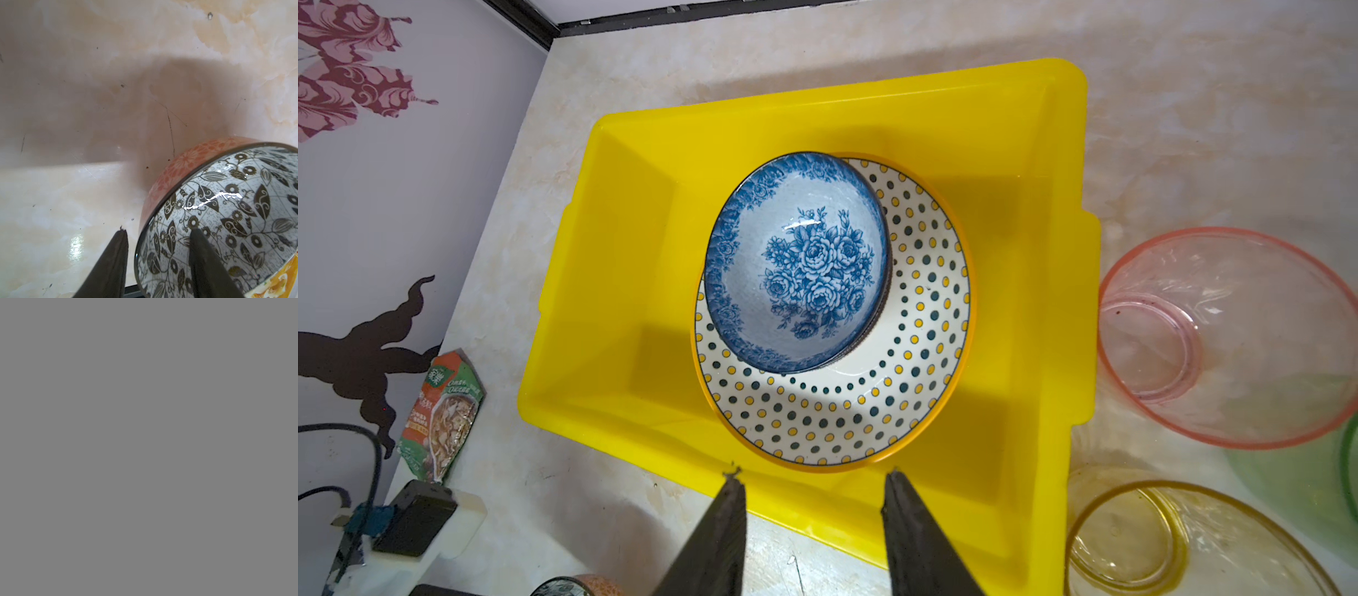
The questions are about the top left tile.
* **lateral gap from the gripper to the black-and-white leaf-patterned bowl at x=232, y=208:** right 6.2 centimeters
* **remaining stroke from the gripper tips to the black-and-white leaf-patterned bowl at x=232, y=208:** 4.7 centimeters
